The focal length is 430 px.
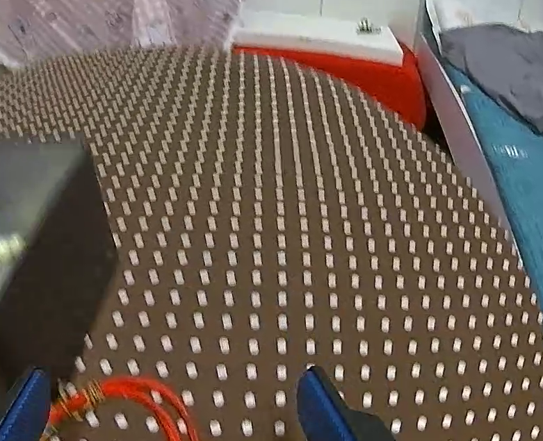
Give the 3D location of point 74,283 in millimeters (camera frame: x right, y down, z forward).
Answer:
(-73, 23, 148)

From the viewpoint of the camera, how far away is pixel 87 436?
133 mm

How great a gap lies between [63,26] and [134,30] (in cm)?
20.8

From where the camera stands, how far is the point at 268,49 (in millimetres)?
1311

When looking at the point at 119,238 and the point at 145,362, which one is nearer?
the point at 145,362

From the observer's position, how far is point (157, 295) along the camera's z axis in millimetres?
183

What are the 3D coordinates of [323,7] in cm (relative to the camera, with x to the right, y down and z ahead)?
(23.2, -79.5, 147.3)

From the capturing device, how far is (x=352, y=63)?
127.5 cm

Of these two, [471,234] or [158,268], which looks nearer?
[158,268]

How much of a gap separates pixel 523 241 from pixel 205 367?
695 mm

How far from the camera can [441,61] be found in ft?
4.013

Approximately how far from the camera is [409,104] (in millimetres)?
1342

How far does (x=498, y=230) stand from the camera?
0.779 feet

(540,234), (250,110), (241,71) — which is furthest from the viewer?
(540,234)

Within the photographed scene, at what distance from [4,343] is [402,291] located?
0.169 meters

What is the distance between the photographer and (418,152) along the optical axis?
284 millimetres

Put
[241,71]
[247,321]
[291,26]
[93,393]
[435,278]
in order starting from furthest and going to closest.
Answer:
1. [291,26]
2. [241,71]
3. [435,278]
4. [247,321]
5. [93,393]

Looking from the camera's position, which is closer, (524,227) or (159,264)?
(159,264)

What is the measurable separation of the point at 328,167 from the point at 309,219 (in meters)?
0.049

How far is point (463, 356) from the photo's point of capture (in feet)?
0.570

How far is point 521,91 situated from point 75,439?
119.4 cm

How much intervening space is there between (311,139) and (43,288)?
200 mm

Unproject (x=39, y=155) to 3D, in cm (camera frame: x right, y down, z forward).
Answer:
(-9.4, -2.9, 15.9)
